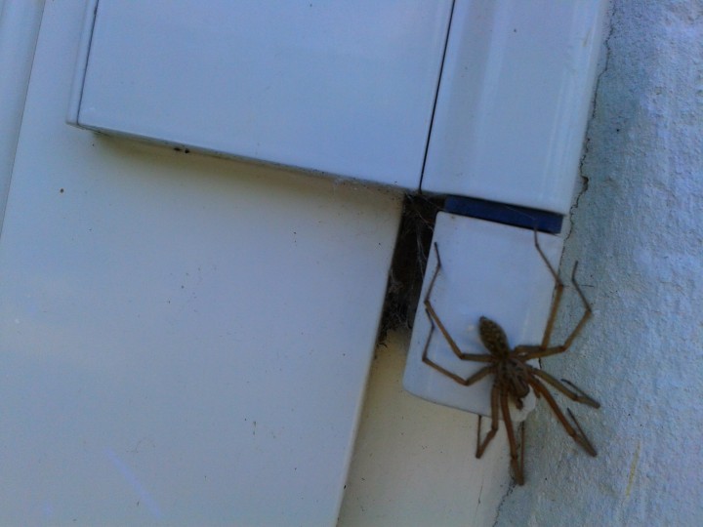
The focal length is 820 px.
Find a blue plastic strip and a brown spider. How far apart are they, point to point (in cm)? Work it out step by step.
Blue plastic strip: pixel (505, 214), depth: about 14.6 cm
Brown spider: pixel (516, 371), depth: about 16.1 cm
Gap across the image: about 3.0 cm
Depth gap = 16.1 - 14.6 = 1.5 cm
Total distance = sqrt(gap across the image^2 + depth gap^2) = sqrt(3.0^2 + 1.5^2) = 3.4 cm
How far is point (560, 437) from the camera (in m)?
0.173
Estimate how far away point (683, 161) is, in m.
0.154
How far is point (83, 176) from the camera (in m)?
0.167
